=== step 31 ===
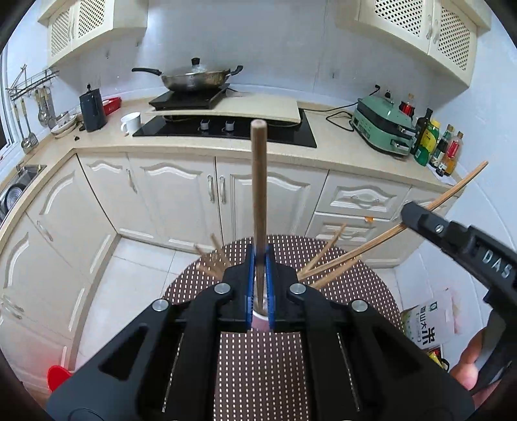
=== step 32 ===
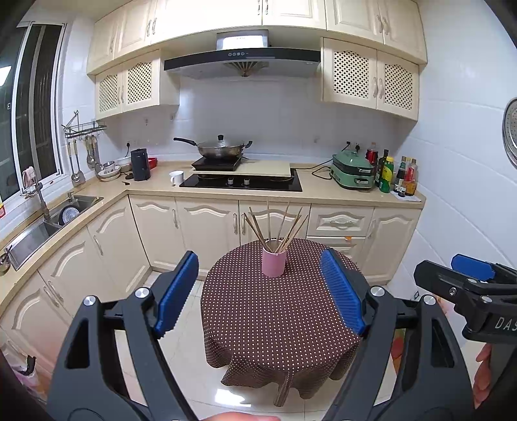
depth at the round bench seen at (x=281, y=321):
18.9 inches
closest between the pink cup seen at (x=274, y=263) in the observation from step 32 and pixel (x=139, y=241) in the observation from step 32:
The pink cup seen at (x=274, y=263) in the observation from step 32
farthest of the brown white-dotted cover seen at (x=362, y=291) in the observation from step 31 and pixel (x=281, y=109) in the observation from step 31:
Pixel (x=281, y=109) in the observation from step 31
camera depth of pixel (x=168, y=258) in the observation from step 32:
53.6 inches
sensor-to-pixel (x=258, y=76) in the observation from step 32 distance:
50.5 inches
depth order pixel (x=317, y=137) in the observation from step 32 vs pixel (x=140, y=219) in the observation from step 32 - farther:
Pixel (x=317, y=137) in the observation from step 32
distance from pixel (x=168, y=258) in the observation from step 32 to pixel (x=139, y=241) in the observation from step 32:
10.4 inches
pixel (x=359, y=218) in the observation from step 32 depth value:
42.2 inches
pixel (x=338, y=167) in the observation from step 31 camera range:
25.1 inches
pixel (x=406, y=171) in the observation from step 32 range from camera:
42.0 inches
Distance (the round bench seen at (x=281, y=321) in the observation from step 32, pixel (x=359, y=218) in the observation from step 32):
32.6 inches
